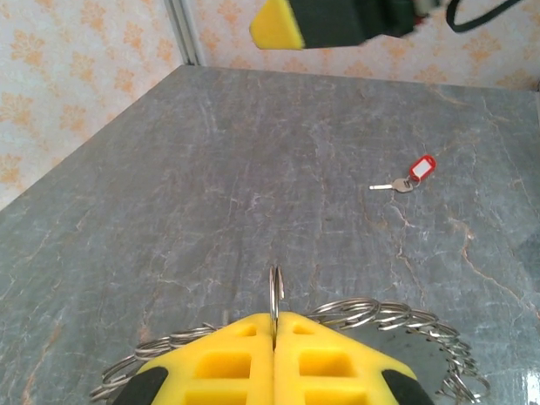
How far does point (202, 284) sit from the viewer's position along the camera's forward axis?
0.376m

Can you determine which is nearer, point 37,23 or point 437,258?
point 437,258

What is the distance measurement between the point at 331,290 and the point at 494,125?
14.38 inches

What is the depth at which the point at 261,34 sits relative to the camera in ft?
0.679

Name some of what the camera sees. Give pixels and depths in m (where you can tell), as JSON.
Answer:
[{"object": "keyring", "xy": [361, 310]}, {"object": "red tag", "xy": [421, 166], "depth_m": 0.446}]

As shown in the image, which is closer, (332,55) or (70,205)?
(70,205)

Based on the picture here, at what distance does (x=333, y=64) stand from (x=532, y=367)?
626mm

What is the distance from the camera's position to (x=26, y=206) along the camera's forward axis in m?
0.513

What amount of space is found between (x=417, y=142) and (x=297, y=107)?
214mm

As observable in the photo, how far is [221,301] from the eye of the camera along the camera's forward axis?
0.358m

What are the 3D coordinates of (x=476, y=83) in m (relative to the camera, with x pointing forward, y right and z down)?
(0.636, 0.387, -0.223)

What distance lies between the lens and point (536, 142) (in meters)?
0.461

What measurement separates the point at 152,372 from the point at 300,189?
15.96 inches

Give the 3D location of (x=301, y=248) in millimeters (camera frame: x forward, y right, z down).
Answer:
(393, 36, 53)

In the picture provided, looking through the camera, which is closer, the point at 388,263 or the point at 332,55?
the point at 388,263

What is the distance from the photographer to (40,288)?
1.317 feet

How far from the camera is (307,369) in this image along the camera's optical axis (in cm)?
7.2

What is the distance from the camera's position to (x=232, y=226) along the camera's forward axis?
0.431 m
